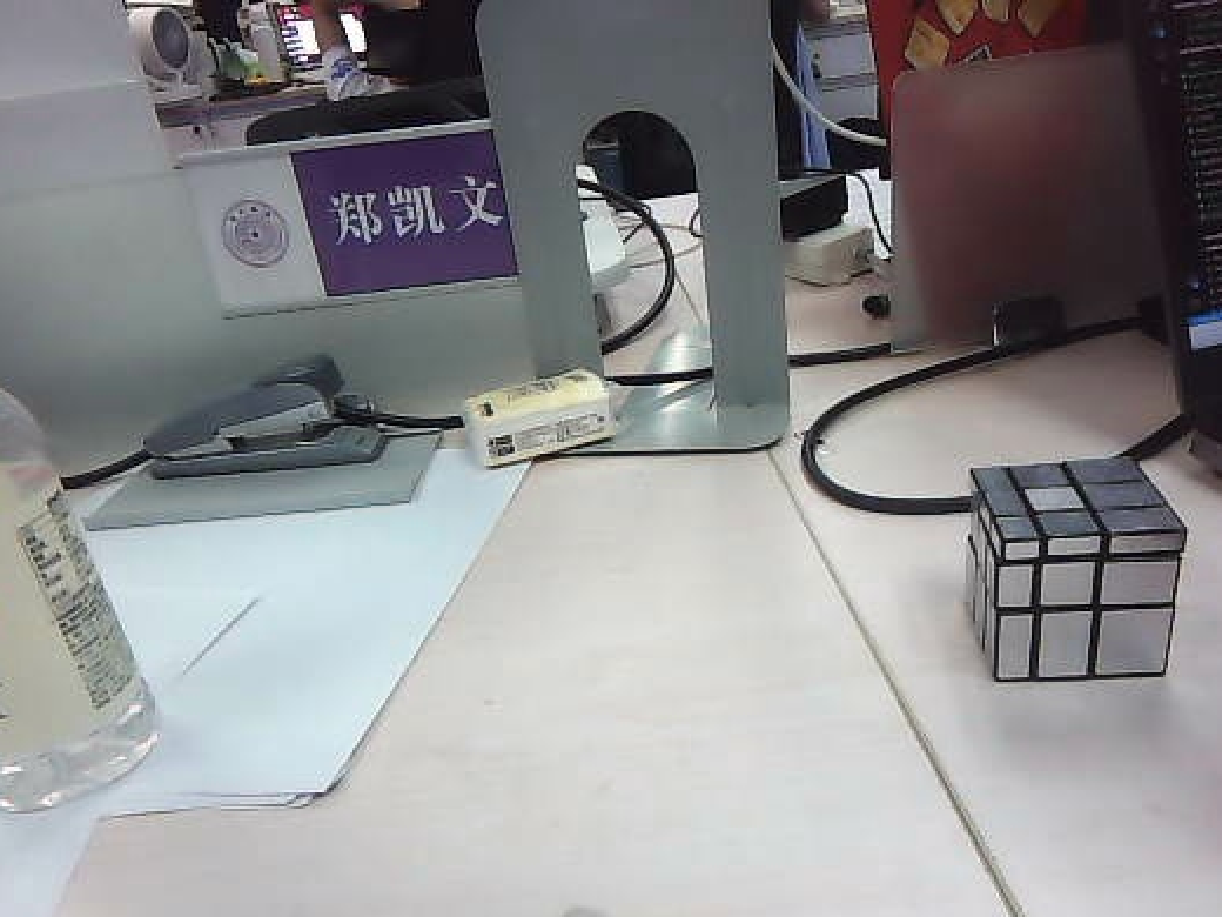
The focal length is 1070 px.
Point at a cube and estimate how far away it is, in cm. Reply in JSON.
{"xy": [1077, 541], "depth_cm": 34.9}
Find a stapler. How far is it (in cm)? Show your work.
Pixel: (278, 424)
Opposite edges: (259, 383), (268, 469)
Size in the image = sqrt((268 - 259)^2 + (469 - 383)^2) = 86 px
True size ≈ 4.9 cm
Distance = focal length * true size / size in the image = 1070 * 4.9 / 86 = 61.0 cm
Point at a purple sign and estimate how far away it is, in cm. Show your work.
Pixel: (405, 212)
Opposite edges: (309, 225), (503, 202)
Size in the image = sqrt((503 - 309)^2 + (225 - 202)^2) = 195 px
True size ≈ 10.9 cm
Distance = focal length * true size / size in the image = 1070 * 10.9 / 195 = 59.8 cm
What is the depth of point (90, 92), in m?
0.69
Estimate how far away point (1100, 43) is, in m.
0.64
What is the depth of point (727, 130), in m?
0.55
